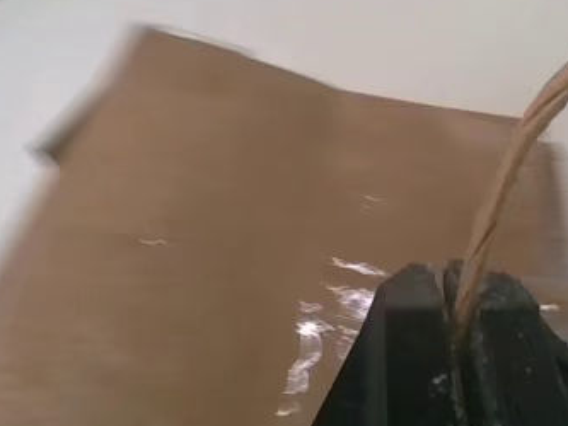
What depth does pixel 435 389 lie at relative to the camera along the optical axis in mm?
64

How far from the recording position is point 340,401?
6.7 centimetres

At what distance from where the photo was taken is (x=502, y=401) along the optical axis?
6.2 cm

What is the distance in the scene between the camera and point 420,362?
67 mm

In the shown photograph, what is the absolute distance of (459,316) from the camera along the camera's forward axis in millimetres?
75

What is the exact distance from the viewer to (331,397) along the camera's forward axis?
0.06 m

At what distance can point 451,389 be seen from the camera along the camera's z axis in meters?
0.06

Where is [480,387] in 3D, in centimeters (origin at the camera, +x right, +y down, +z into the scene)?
(1.9, 1.7, 6.5)

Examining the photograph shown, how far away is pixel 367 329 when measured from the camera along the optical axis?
2.85 inches

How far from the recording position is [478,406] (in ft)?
0.21
